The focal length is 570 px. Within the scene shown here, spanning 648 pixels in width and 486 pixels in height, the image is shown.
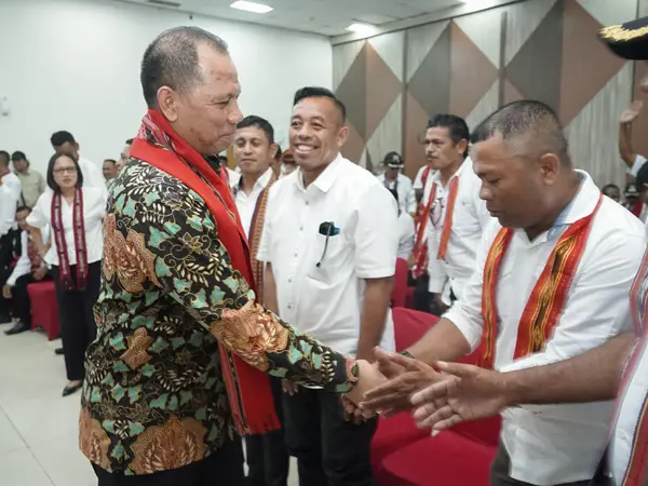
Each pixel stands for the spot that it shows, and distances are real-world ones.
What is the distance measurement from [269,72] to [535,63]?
4248 millimetres

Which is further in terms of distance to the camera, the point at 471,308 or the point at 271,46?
the point at 271,46

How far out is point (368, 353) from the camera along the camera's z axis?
1994 mm

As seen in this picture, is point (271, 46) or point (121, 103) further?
point (271, 46)

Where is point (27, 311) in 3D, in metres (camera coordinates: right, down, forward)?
(-2.79, 0.65, 5.23)

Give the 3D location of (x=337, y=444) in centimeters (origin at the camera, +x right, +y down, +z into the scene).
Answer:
(4, 68, 192)

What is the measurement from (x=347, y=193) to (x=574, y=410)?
3.30 ft

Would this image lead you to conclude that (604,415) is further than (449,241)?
No

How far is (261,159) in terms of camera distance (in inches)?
125

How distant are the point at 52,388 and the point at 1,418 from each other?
1.60ft

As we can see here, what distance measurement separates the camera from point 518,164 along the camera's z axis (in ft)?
4.56

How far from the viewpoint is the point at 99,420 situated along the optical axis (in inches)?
51.4

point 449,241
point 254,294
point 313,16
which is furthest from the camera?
point 313,16

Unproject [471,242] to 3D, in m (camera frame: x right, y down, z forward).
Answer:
(0.84, 0.00, 3.31)

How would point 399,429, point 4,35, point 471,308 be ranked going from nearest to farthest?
point 471,308 → point 399,429 → point 4,35

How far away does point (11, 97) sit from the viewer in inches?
292

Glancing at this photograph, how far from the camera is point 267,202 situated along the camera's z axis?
256 centimetres

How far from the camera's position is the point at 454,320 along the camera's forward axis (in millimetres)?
1691

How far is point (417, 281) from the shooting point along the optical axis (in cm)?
421

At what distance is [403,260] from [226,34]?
259 inches

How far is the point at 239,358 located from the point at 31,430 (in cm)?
257

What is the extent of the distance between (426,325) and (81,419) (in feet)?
4.93

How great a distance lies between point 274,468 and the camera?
2.30 meters
